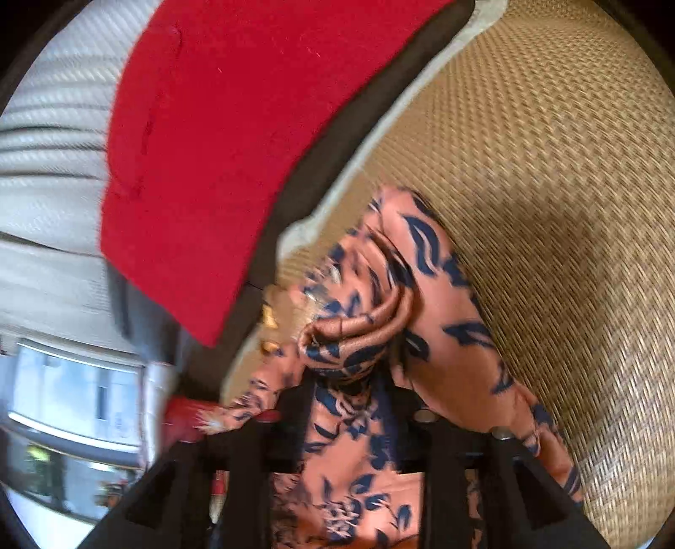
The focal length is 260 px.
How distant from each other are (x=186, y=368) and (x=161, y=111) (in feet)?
2.310

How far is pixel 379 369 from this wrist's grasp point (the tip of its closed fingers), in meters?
0.027

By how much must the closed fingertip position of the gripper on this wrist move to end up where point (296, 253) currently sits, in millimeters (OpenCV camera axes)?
(-64, -93, 212)

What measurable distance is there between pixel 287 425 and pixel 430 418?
4.6 centimetres

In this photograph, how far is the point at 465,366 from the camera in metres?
0.099

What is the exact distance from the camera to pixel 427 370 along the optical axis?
4.35 inches

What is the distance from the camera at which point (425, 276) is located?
0.381ft

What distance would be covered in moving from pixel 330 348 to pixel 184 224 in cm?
44.7

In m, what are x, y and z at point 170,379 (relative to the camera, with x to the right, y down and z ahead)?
(-0.536, 0.259, 0.647)

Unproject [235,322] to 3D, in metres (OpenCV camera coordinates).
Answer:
(-0.232, 0.058, 0.526)

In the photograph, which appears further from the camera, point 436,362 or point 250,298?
point 250,298

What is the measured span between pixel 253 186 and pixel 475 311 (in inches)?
13.92

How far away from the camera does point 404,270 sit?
122 mm

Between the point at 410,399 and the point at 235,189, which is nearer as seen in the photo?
the point at 410,399

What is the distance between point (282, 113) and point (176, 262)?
36.3 cm

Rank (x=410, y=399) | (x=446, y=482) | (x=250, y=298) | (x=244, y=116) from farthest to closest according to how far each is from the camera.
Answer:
1. (x=250, y=298)
2. (x=244, y=116)
3. (x=410, y=399)
4. (x=446, y=482)

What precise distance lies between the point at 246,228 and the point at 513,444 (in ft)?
1.380

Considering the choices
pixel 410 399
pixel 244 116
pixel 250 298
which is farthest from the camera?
pixel 250 298

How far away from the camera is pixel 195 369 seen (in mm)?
675

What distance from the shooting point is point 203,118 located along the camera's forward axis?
0.946 feet

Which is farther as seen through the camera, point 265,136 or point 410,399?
point 265,136

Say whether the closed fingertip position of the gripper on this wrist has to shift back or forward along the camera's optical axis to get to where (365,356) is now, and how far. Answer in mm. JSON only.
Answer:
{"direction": "back", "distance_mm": 27}

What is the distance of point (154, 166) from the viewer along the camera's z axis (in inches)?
13.41

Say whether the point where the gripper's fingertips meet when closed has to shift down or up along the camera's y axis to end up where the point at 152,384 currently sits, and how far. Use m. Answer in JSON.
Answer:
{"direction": "down", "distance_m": 0.224}

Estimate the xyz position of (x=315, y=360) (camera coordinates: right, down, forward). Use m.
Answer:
(-0.011, 0.025, 0.099)

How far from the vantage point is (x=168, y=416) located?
0.583 metres

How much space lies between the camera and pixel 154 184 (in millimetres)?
362
